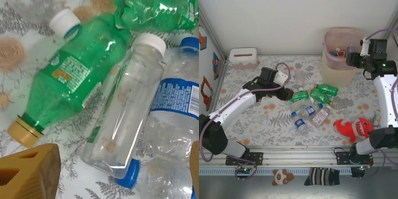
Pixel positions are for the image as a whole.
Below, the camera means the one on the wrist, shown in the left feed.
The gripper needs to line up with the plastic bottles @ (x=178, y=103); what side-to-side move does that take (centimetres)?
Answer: right by 6.1
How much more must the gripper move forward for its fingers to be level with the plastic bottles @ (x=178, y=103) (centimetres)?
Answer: 14.4
